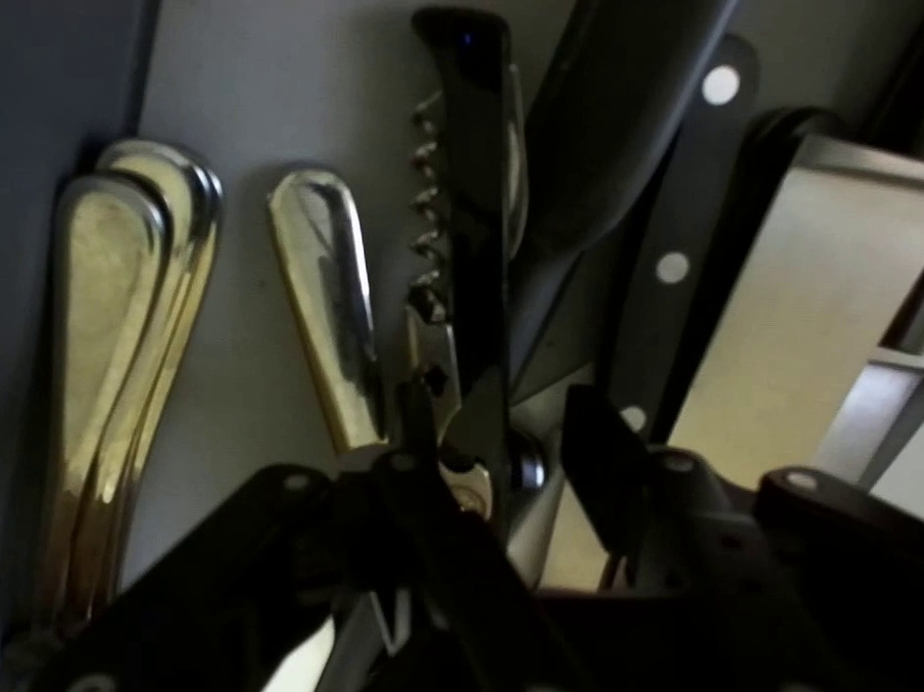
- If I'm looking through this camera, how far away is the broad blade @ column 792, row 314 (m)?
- The depth is 0.162 m.
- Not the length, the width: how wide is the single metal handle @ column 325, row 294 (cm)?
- I'd estimate 1.8 cm.
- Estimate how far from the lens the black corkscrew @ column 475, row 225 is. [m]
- Estimated at 0.153 m.
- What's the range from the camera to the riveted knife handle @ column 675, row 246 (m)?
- The riveted knife handle @ column 675, row 246 sits about 0.161 m away.
